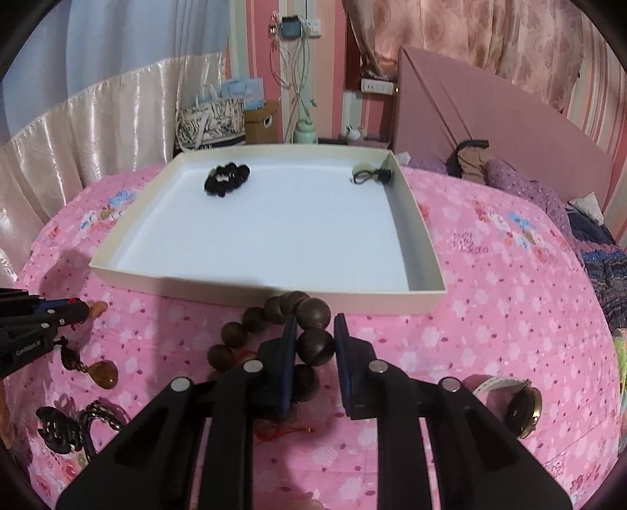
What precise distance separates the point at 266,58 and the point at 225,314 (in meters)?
1.150

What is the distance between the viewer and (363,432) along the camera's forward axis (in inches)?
4.89

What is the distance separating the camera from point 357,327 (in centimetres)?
17.8

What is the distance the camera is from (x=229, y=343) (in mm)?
152

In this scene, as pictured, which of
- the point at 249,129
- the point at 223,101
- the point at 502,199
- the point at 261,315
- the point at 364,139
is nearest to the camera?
the point at 261,315

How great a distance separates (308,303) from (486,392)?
0.161m

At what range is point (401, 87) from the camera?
0.769 metres

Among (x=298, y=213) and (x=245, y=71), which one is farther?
(x=245, y=71)

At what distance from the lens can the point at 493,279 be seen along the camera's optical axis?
0.639 ft

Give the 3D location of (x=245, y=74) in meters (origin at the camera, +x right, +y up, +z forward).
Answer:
(-0.325, 0.864, 0.866)

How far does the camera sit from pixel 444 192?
291 mm

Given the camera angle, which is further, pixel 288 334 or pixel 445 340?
pixel 445 340

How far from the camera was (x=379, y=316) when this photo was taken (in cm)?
18.4

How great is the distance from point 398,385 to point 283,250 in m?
0.180

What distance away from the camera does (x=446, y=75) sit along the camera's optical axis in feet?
2.290

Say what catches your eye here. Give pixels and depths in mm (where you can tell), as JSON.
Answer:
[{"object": "white shallow box", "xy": [250, 288], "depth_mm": 164}, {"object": "watch", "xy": [517, 408]}, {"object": "pink headboard", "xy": [489, 117], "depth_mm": 764}, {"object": "small black-corded pendant", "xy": [370, 174], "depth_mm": 307}, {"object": "dark chain", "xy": [104, 415]}, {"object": "dark brown wooden bead bracelet", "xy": [316, 345]}]

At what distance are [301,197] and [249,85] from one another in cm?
94.9

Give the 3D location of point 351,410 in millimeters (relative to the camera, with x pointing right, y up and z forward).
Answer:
(12, -47, 63)
